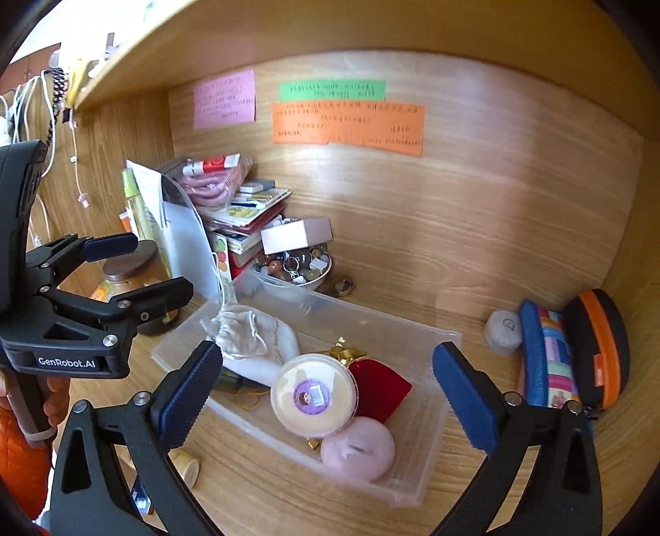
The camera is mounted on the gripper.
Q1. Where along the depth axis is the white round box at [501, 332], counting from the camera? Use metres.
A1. roughly 0.27 m

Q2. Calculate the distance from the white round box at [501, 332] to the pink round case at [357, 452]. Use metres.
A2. roughly 0.25 m

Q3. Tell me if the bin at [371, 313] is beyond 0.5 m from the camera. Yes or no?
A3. no

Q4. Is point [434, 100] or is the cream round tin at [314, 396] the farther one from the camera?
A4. point [434, 100]

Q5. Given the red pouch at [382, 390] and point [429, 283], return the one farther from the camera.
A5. point [429, 283]

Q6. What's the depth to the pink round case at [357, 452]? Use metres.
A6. roughly 0.16 m

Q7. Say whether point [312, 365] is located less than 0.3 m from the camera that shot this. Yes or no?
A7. yes

